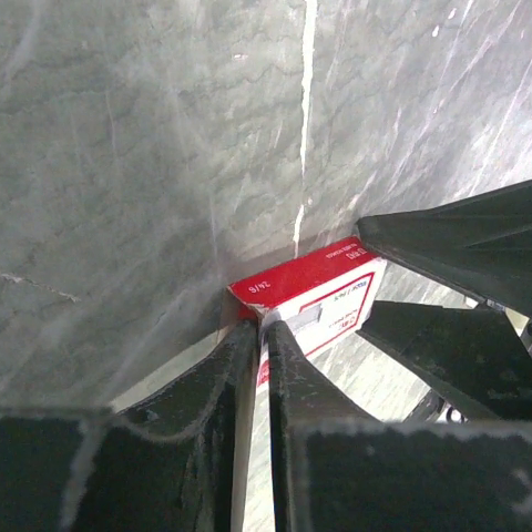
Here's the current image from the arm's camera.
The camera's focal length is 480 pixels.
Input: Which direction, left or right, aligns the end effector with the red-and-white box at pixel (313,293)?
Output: Right.
